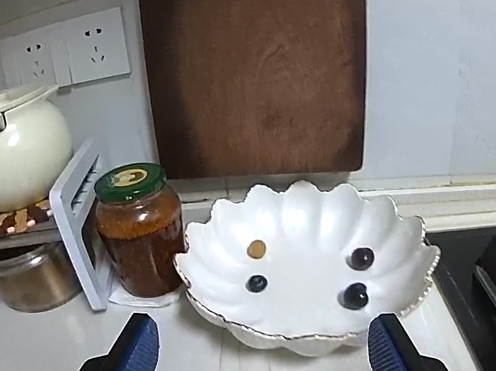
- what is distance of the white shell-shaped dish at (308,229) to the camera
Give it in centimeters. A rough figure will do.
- 54 cm.
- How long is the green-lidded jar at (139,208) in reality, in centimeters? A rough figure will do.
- 16 cm.
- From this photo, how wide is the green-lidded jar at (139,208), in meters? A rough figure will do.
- 0.10 m.
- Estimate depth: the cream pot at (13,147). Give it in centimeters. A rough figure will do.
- 37 cm.
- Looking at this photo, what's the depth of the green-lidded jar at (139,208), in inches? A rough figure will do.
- 16 in.
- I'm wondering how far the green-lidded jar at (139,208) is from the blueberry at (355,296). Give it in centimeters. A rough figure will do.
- 25 cm.
